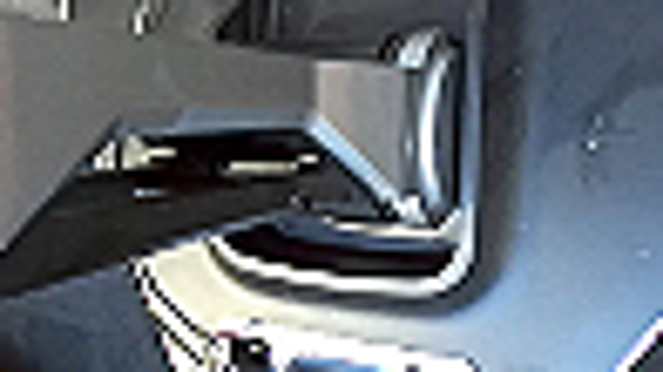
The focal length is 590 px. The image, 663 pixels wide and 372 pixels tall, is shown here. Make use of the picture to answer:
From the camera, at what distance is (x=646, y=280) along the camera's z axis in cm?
36.9

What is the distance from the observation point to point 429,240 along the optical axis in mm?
455

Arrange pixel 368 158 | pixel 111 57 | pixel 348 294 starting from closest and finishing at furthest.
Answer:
pixel 111 57
pixel 368 158
pixel 348 294

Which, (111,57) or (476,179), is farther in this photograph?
(476,179)

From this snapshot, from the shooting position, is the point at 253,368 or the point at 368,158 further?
the point at 253,368

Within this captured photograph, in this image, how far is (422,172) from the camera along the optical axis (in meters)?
0.35

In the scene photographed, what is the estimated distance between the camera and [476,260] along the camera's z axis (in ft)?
1.36

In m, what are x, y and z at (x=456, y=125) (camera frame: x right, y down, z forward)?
(0.081, -0.039, 0.386)

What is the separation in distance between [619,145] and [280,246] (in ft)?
0.87

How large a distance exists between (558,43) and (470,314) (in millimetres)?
193

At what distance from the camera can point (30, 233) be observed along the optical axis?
169 mm

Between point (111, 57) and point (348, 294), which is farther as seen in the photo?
point (348, 294)

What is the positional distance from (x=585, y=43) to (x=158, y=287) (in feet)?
1.33

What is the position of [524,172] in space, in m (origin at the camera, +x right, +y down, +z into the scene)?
(0.131, -0.009, 0.403)

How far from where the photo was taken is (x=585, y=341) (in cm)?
38.4

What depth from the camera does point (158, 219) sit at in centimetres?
21.3

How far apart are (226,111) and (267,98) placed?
0.03 meters

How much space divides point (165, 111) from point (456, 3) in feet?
1.03

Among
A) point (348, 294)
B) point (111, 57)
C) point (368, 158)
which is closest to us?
point (111, 57)

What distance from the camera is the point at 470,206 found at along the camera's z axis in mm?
394

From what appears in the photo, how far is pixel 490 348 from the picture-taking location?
1.347 feet

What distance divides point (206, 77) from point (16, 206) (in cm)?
8.5

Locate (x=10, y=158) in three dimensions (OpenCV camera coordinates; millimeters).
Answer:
(-82, -7, 150)
